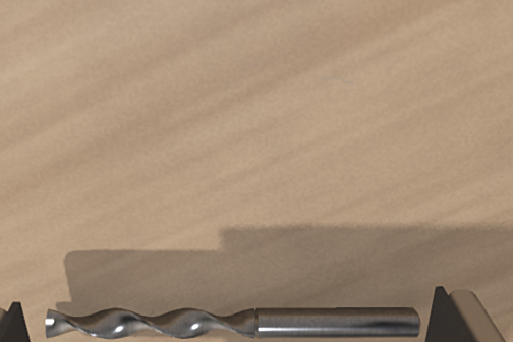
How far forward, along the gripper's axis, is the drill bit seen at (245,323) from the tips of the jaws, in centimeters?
About 0.9 centimeters, forward only.
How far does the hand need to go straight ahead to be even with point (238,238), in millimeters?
About 13 millimeters along the axis.
